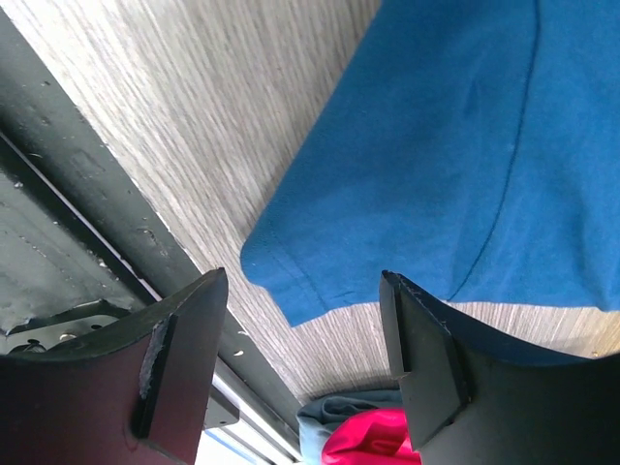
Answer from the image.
How much distance lies between the surface at (529,206) and the surface at (354,96), point to point?
Looks like 111 millimetres.

How far off is the surface at (38,205) from whoever took this picture?
About 161 millimetres from the camera.

Tell me the distance between the camera and the surface at (92,61).
That's 122 millimetres.

If I'm looking through this camera, how far away is the surface at (529,206)?
Looks like 185 millimetres.

Which one is less deep in the scene, the surface at (547,123) or the surface at (200,404)?
That would be the surface at (200,404).

What's the range from the camera to the surface at (480,92)?
138 millimetres or so.

Need depth of the surface at (354,96) from the camera.
134 millimetres or so.

